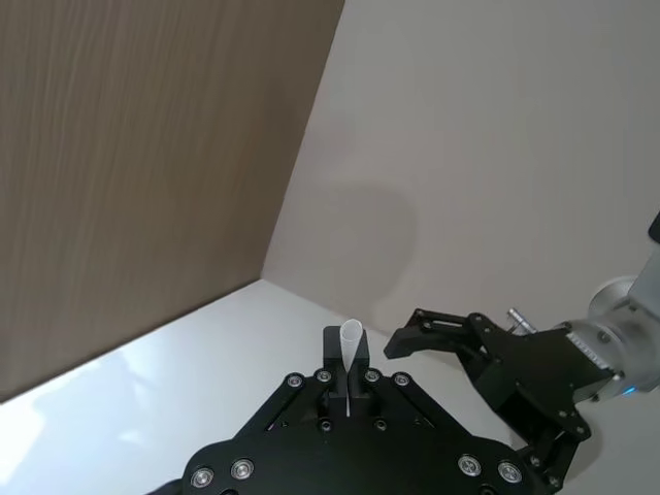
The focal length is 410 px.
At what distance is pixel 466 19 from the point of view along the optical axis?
0.58 m

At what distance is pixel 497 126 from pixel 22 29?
0.57 meters

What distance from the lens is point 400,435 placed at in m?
0.12

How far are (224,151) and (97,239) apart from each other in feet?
0.64

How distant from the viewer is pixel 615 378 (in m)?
0.26

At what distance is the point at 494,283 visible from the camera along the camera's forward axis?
667 mm

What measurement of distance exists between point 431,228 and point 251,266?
1.104 ft

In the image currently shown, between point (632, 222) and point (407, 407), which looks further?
point (632, 222)

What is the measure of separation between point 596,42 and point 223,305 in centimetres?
66.8

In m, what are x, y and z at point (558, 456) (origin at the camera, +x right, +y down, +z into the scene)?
(0.111, 0.100, 0.195)

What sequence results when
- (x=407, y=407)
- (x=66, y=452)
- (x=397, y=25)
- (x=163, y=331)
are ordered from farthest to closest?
(x=397, y=25)
(x=163, y=331)
(x=66, y=452)
(x=407, y=407)

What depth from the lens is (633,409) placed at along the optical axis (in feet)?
1.98

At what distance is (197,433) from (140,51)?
356 millimetres

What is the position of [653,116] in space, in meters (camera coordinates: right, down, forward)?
(0.434, -0.178, 0.537)

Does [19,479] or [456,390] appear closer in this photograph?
[19,479]

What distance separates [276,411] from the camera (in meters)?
0.14

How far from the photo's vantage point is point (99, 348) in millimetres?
466

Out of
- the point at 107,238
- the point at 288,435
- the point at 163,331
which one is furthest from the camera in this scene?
the point at 163,331

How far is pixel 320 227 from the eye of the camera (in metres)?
0.75

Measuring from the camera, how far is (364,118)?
2.200 feet

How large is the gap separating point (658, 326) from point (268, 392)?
0.40 m

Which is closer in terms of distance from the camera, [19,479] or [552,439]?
[552,439]

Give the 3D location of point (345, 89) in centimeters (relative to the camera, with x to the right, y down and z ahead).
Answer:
(2.8, -26.5, 66.9)
